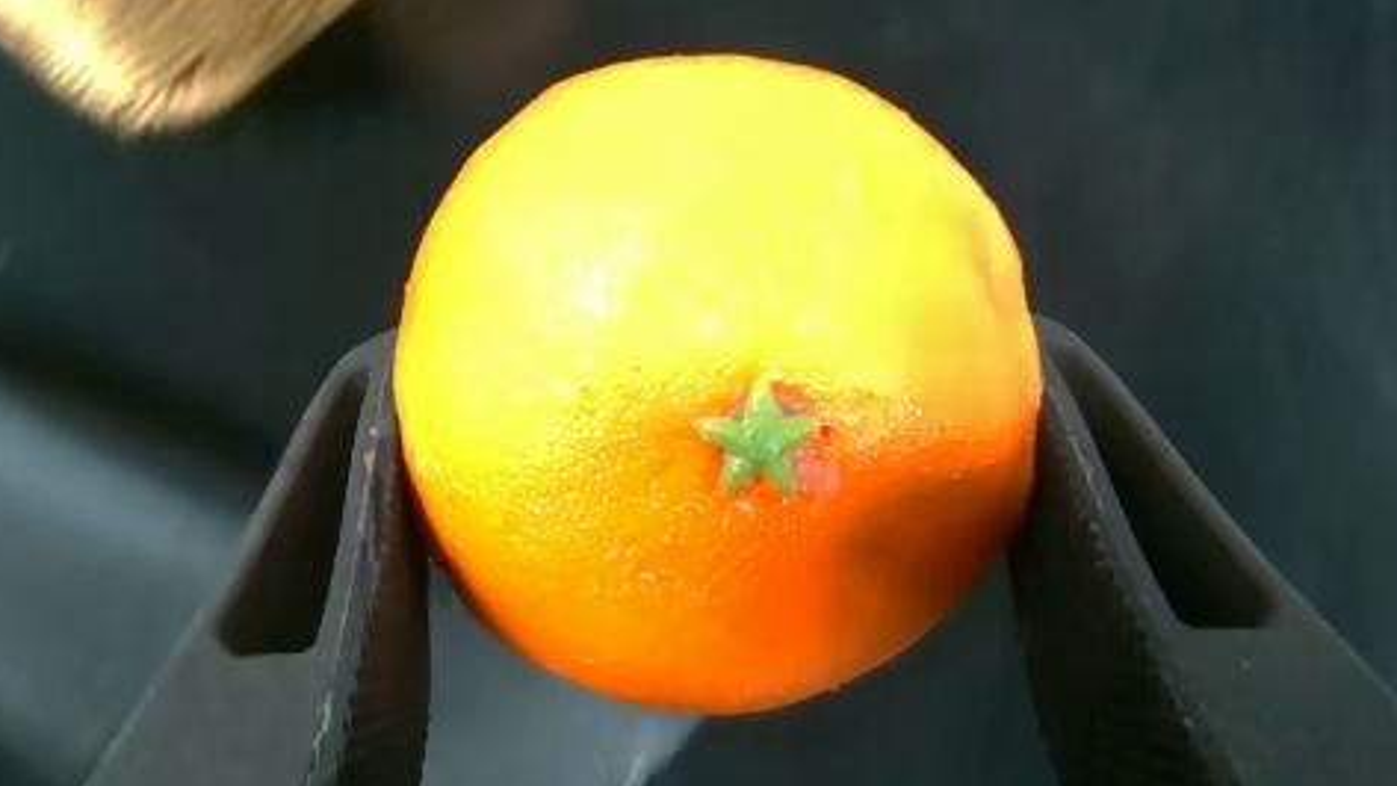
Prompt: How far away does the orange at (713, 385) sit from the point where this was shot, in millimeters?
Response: 80

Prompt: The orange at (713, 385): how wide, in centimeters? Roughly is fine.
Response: 6

